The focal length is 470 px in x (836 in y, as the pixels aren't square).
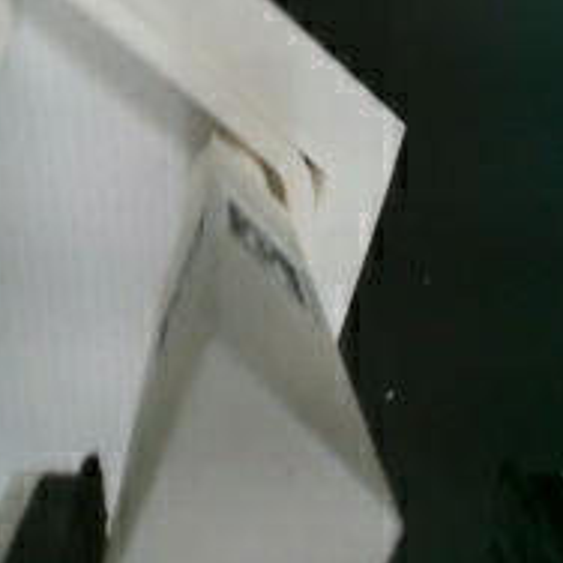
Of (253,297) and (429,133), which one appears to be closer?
(253,297)

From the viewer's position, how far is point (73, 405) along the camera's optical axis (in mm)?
198

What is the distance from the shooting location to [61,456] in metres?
0.201

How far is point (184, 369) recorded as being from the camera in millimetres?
66

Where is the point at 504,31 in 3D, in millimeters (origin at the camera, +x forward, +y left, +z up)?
(190, -89, 56)

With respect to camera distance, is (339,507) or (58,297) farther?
(58,297)

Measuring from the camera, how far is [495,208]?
203mm

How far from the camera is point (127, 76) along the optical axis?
17.5cm

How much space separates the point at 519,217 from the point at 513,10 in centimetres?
4.9

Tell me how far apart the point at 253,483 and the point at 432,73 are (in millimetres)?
154

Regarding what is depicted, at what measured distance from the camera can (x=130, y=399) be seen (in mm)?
200

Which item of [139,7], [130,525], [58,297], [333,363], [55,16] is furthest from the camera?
[58,297]

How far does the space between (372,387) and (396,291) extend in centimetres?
2.7

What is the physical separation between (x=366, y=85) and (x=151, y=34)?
0.085 metres

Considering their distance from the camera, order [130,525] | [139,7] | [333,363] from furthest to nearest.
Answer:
[139,7] > [333,363] > [130,525]

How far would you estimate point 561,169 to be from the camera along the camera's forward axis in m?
0.203

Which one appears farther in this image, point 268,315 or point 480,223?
point 480,223

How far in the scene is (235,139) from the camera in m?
0.167

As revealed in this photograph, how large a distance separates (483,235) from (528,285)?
0.026 m

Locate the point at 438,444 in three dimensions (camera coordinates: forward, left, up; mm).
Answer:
(221, -72, -42)

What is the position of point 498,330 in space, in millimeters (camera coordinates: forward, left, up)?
(214, -96, -12)

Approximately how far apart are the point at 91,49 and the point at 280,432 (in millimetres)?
142

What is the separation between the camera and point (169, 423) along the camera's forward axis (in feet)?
0.209
